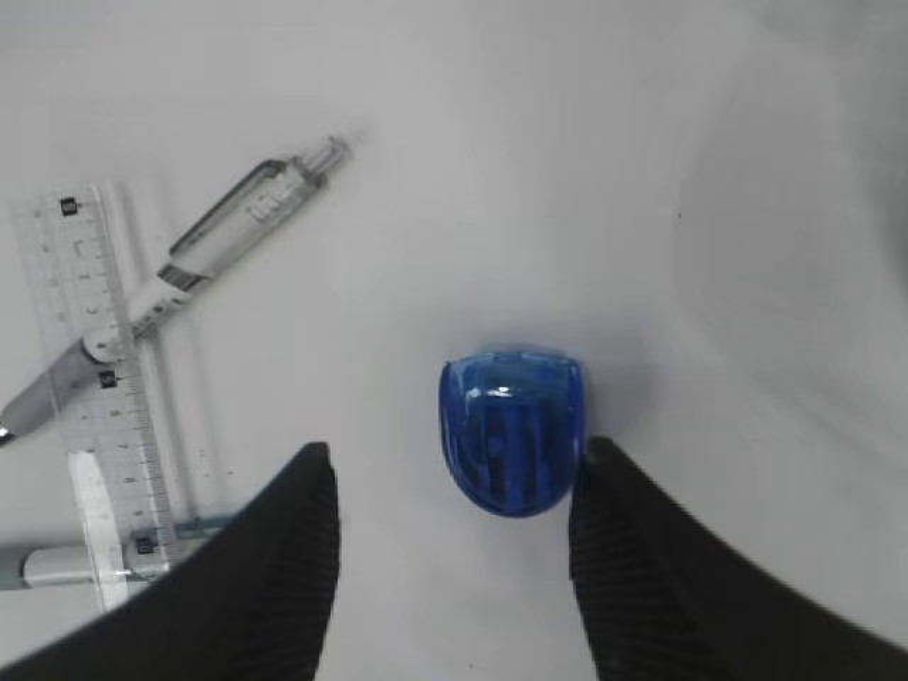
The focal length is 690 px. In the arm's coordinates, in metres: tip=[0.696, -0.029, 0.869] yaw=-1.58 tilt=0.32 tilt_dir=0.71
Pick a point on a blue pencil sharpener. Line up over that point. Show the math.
Blue pencil sharpener: pixel (508, 405)
Spot straight below the gripper: (492, 372)
Error right in the picture ≈ 0.004 m
Error up in the picture ≈ -0.007 m
Picture right, in the arm's axes = (cos(yaw), sin(yaw)) = (cos(-1.58), sin(-1.58)) = (-0.009, -1.000)
Picture up, in the arm's axes = (-sin(yaw), cos(yaw)) = (1.000, -0.009)
Move = error right × picture right + error up × picture up = 0.004 × (-0.009, -1.000) + (-0.007) × (1.000, -0.009) = (-0.007, -0.004) m
Goal = tip + move = (0.696, -0.029) + (-0.007, -0.004) = (0.689, -0.033) m
Distance to move = √((-0.007)² + (-0.004)²) = 0.008 m
Lined up to begin with (within 0.02 m)? 0.008 < 0.02, so yes
